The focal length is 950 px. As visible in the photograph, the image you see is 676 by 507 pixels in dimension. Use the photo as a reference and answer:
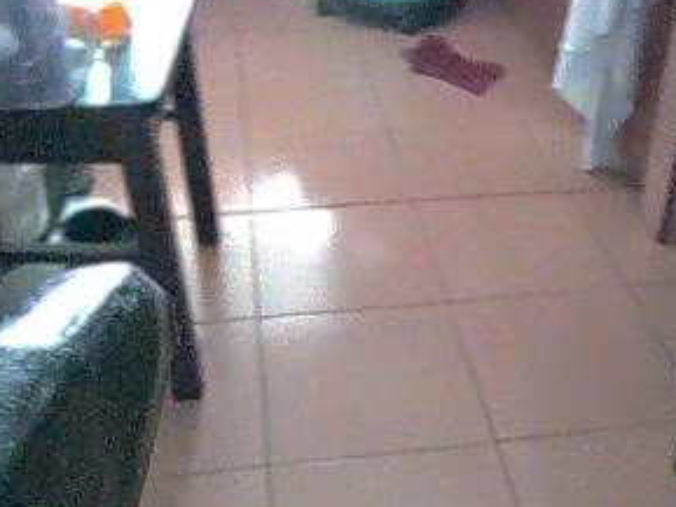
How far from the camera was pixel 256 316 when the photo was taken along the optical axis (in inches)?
50.25

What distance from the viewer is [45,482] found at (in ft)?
0.233

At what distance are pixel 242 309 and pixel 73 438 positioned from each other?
1.221 meters

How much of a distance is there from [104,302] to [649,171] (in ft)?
4.642

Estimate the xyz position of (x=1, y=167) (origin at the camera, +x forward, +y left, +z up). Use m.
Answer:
(1.067, 0.369, 0.095)

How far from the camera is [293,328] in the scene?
1256 mm

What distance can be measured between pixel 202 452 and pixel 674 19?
0.875 meters

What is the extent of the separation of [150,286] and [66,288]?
0.059 feet

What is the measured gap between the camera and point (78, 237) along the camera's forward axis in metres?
1.216

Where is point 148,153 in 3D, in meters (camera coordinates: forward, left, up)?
(0.968, 0.189, 0.101)

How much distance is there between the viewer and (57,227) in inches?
47.15

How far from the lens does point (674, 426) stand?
1.090 metres

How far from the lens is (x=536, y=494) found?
102.3 cm

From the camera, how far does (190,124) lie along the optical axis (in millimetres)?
1298

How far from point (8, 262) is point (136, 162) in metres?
0.206

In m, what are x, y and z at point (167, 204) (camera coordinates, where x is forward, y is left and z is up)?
(1.017, 0.179, 0.052)

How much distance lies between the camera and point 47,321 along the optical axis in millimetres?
81
